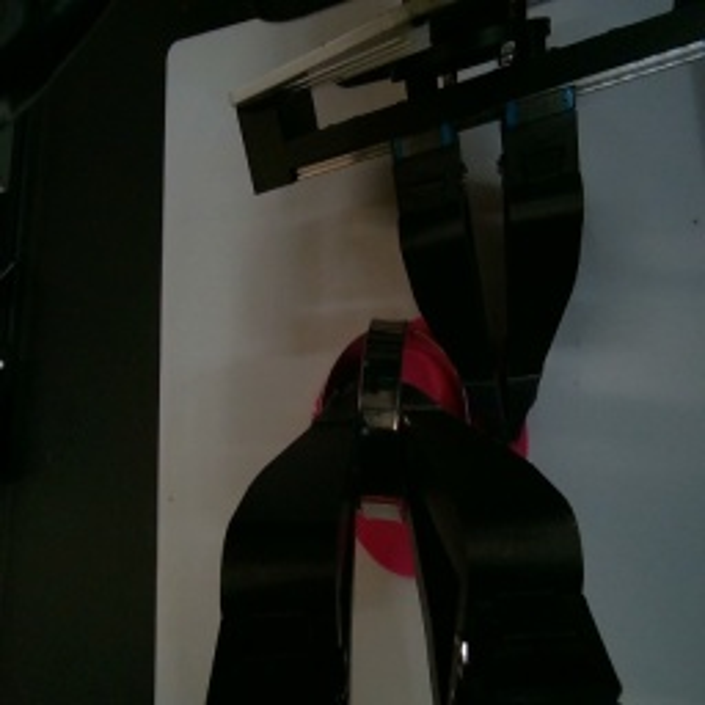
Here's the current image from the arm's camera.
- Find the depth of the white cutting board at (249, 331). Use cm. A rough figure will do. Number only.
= 22
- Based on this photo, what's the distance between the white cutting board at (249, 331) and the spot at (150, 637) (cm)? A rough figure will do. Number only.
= 12
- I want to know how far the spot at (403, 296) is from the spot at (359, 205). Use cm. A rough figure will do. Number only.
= 4
